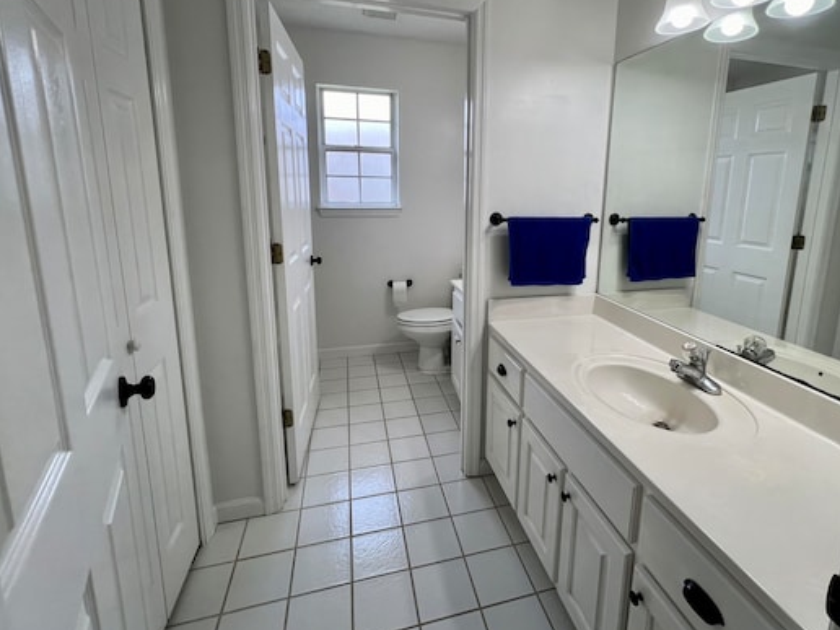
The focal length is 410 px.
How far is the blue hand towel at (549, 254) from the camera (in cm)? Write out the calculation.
Opposite edges: (505, 220), (593, 220)
Physical size ≈ 37.8 cm
Apparent size = 593 - 505 = 88 px
Depth = focal length × physical size / apparent size = 410 × 37.8 / 88 = 176.1 cm
